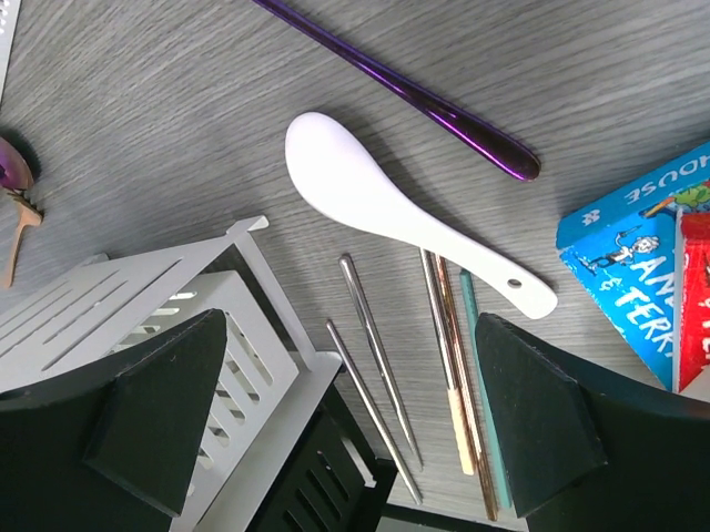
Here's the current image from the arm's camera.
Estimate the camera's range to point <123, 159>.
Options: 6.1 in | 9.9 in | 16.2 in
9.9 in
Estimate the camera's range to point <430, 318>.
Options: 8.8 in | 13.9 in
8.8 in
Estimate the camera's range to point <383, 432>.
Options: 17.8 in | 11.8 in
11.8 in
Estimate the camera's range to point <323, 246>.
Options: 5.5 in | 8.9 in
8.9 in
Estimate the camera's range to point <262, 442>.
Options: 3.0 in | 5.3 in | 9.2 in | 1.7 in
9.2 in
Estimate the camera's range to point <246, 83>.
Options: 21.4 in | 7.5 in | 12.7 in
7.5 in
